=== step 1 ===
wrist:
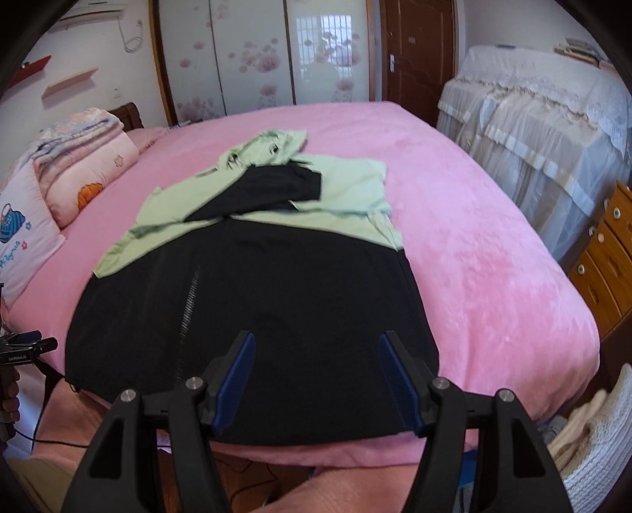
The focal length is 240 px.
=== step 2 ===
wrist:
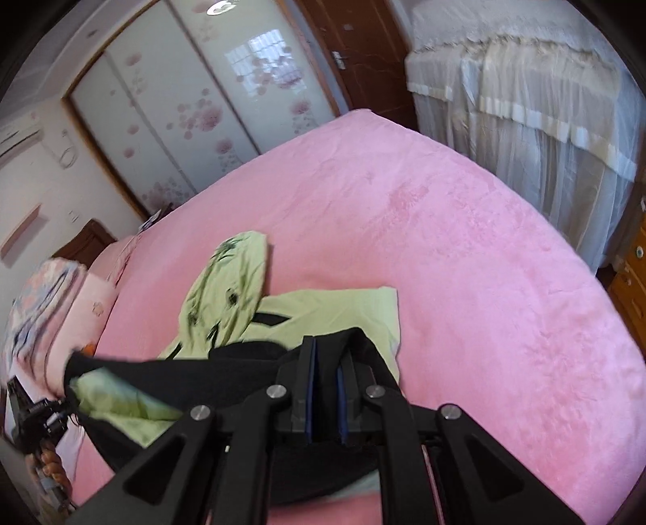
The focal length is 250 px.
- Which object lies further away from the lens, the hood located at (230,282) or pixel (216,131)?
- pixel (216,131)
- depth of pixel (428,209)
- 416 millimetres
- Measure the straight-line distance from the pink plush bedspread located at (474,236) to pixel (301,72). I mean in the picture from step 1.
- 2210 millimetres
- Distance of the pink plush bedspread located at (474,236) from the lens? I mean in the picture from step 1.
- 330 millimetres
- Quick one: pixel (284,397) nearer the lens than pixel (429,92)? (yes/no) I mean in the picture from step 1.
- yes
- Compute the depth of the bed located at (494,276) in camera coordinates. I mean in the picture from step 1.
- 273 millimetres
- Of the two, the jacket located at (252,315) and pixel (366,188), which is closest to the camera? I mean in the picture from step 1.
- the jacket located at (252,315)
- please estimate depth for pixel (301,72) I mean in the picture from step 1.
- 1625 millimetres
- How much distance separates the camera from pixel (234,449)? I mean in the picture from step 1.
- 175 millimetres
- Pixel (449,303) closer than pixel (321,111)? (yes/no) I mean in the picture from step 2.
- yes
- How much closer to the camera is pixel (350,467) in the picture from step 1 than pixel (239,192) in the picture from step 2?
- 808 millimetres
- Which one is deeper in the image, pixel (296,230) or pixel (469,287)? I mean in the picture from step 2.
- pixel (296,230)
